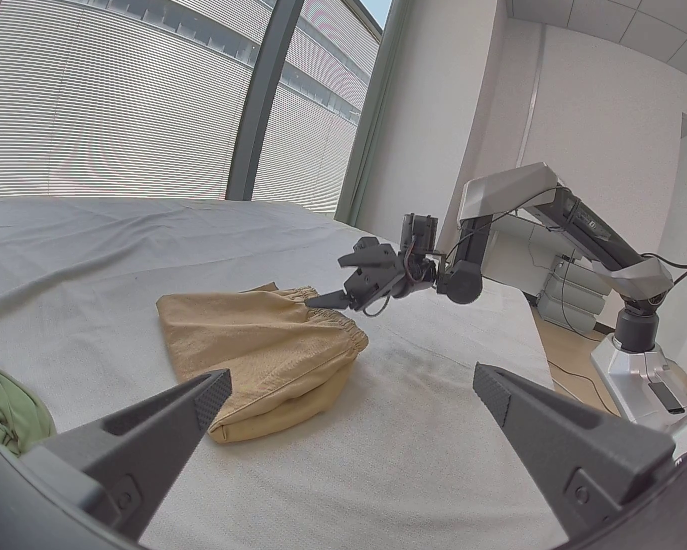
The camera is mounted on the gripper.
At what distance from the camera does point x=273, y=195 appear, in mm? Looking through the camera, point x=273, y=195 is about 1588 millimeters away.
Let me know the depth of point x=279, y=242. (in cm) Looking through the camera, point x=279, y=242 is about 83.5 centimeters away.
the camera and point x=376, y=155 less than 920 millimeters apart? No.
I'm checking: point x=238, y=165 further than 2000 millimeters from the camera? No.
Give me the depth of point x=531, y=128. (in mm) The range from the camera to point x=531, y=128 is 1937 millimeters.
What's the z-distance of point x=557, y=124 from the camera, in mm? From the lens, point x=557, y=124 is about 1812 millimeters away.
